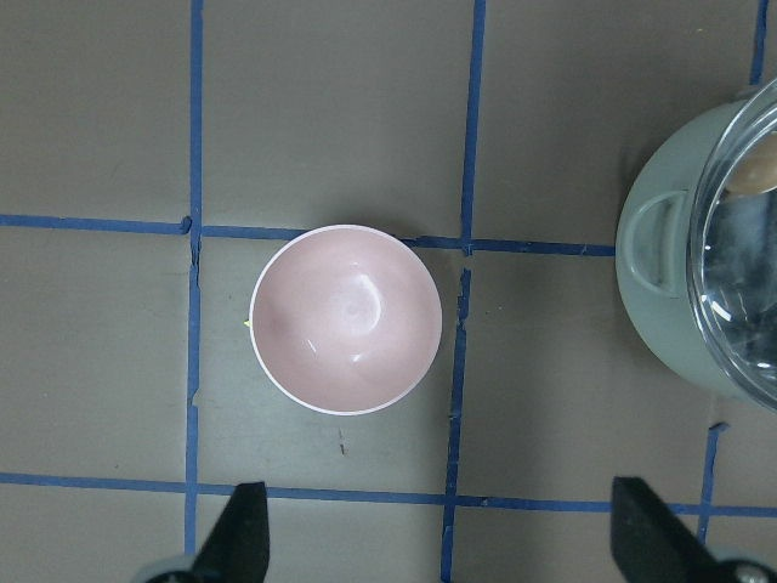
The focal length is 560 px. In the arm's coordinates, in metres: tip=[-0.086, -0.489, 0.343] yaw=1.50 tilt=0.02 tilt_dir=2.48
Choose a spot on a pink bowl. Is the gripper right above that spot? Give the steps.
Pink bowl: pixel (346, 315)
Where the gripper would land: (403, 324)
Error right in the image ≈ -0.050 m
Error up in the image ≈ 0.008 m
Image right, in the arm's axes = (cos(yaw), sin(yaw)) = (cos(1.50), sin(1.50)) = (0.071, 0.997)
Image up, in the arm's axes = (-sin(yaw), cos(yaw)) = (-0.997, 0.071)
Move = error right · image right + error up · image up = -0.050 · (0.071, 0.997) + 0.008 · (-0.997, 0.071) = (-0.012, -0.049) m
New position = tip + move = (-0.086, -0.489) + (-0.012, -0.049) = (-0.098, -0.538) m
Length of the move = √((-0.012)² + (-0.049)²) = 0.050 m
Lined up (within 0.02 m)? 0.050 ≥ 0.02, so no
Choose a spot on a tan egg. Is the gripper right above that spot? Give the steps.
Tan egg: pixel (754, 176)
Where the gripper would land: (403, 324)
Error right in the image ≈ 0.266 m
Error up in the image ≈ 0.118 m
Image right, in the arm's axes = (cos(yaw), sin(yaw)) = (cos(1.50), sin(1.50)) = (0.071, 0.997)
Image up, in the arm's axes = (-sin(yaw), cos(yaw)) = (-0.997, 0.071)
Move = error right · image right + error up · image up = 0.266 · (0.071, 0.997) + 0.118 · (-0.997, 0.071) = (-0.099, 0.274) m
New position = tip + move = (-0.086, -0.489) + (-0.099, 0.274) = (-0.185, -0.215) m
Length of the move = √((-0.099)² + 0.274²) = 0.291 m
Lined up (within 0.02 m)? 0.291 ≥ 0.02, so no
